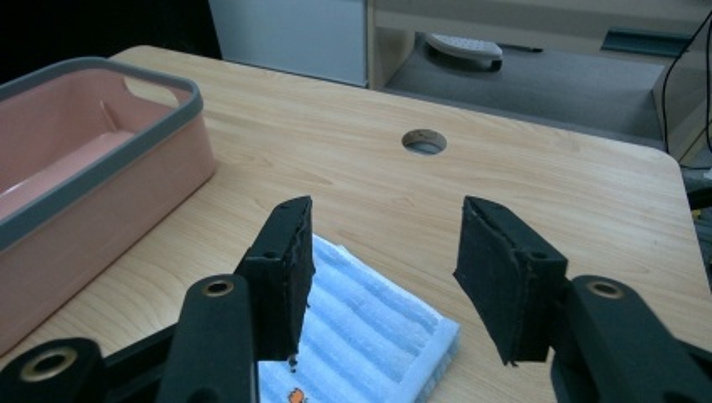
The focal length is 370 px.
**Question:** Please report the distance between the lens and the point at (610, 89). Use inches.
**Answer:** Close to 62.4 in.

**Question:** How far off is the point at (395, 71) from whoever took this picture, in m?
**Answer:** Around 1.767 m.

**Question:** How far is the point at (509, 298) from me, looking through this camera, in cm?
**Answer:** The point at (509, 298) sits about 7.5 cm away.

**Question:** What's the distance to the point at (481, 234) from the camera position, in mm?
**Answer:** 88 mm or so.

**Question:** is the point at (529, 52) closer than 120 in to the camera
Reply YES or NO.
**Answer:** YES

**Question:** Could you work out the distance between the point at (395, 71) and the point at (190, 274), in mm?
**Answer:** Close to 1661 mm.

